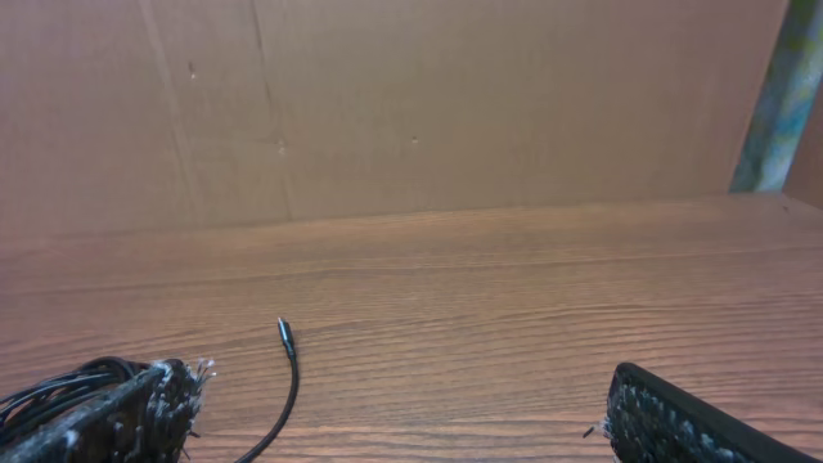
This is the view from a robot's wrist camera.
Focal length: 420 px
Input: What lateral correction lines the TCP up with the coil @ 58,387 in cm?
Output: left by 28.0
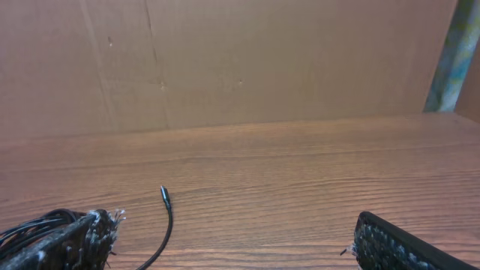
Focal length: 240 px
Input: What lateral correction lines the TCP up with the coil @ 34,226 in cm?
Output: left by 27.6
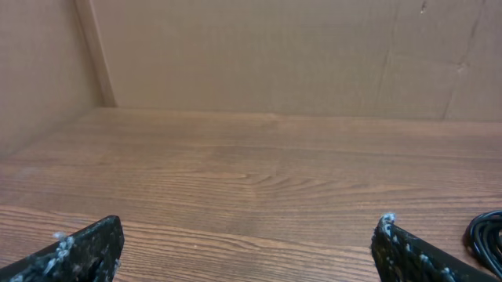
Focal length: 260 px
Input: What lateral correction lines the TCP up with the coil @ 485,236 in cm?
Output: right by 25.4
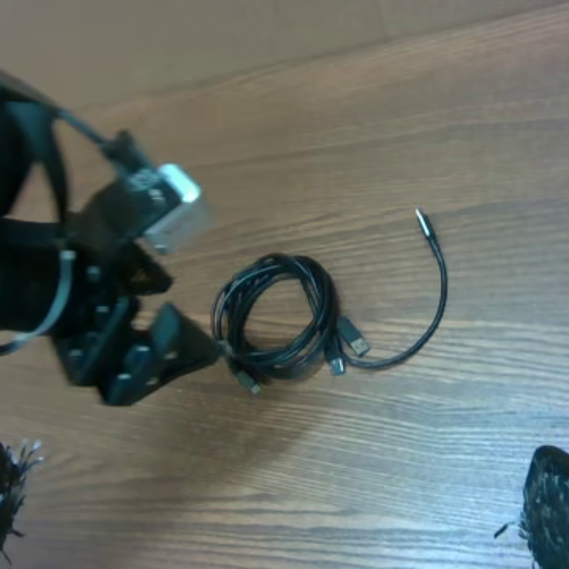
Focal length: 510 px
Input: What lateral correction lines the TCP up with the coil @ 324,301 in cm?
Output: right by 4.0
